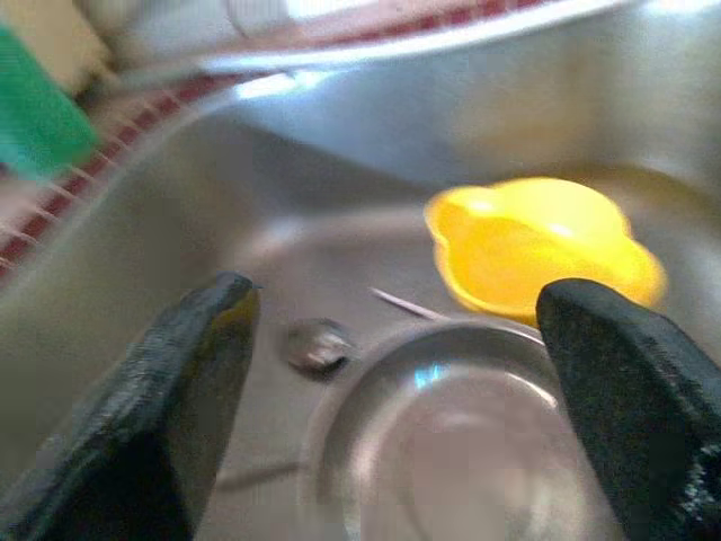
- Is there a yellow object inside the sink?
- Yes, there is a yellow object in the sink.
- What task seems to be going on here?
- The gripper seems to be reaching into a sink to pick up or sort dishes.
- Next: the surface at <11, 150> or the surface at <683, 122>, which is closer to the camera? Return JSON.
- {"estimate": "surface at <683, 122>"}
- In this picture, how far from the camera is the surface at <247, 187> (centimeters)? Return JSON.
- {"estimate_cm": 37}
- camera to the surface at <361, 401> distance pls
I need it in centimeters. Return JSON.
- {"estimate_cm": 26}
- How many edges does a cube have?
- Twelve edges
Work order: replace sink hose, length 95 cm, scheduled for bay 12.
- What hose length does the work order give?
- 95 cm
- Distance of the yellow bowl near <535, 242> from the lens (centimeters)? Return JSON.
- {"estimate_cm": 28}
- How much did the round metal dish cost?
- The photo can't show that.
